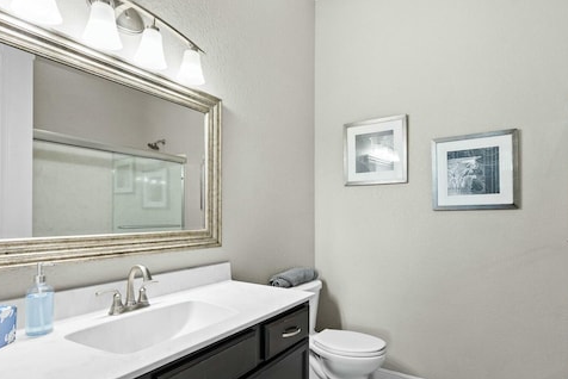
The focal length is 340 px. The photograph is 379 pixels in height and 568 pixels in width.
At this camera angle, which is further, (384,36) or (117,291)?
(384,36)

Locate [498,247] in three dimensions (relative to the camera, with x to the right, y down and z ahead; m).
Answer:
(1.25, 0.34, 1.92)

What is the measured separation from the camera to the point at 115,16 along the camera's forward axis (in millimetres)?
1376

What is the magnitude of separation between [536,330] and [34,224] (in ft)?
7.88

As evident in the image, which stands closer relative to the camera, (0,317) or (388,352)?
(0,317)

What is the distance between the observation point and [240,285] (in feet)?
5.43

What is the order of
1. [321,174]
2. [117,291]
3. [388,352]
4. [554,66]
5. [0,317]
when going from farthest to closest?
[321,174], [388,352], [554,66], [117,291], [0,317]

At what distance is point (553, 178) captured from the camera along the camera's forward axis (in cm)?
181

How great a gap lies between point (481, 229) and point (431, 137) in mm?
645

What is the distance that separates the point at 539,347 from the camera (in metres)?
1.77

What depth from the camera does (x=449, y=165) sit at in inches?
82.5

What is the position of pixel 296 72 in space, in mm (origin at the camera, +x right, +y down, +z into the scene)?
(95, -830, 2509)

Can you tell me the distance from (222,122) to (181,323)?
1.04 metres

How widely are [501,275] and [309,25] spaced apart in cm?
219

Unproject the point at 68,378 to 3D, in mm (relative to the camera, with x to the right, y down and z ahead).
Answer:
(-462, 409, 718)

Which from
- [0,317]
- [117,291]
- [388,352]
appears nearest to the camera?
[0,317]

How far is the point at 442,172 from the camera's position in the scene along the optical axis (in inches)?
83.2

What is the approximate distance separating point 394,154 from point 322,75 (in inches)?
34.1

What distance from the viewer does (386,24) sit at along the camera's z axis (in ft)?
7.95

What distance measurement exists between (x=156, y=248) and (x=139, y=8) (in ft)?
3.19

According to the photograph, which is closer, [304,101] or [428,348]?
[428,348]

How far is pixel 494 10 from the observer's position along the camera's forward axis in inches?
80.6

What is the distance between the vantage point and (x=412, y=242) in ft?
7.21
